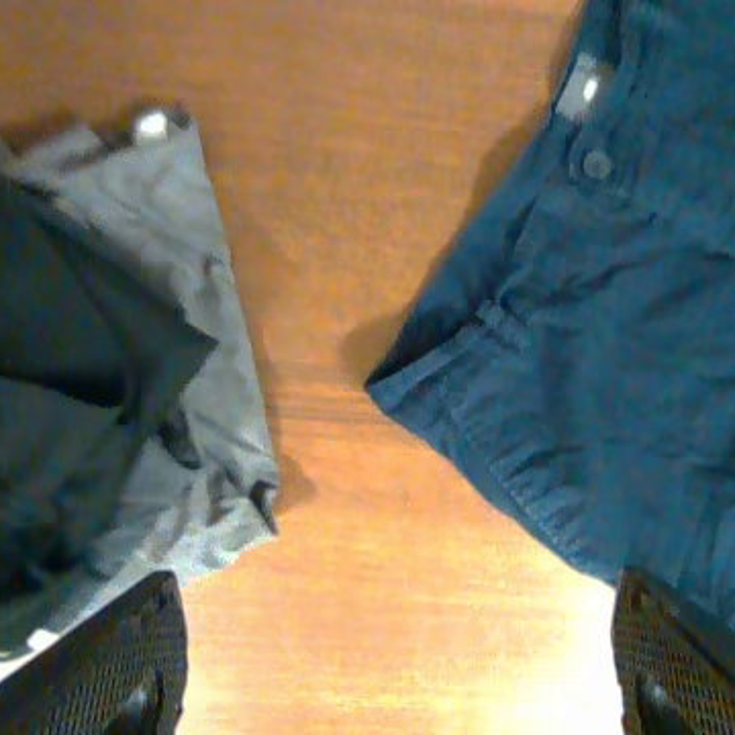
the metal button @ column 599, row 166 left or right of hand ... Right
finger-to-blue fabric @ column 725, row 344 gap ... 37 cm
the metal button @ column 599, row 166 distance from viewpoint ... 40 cm
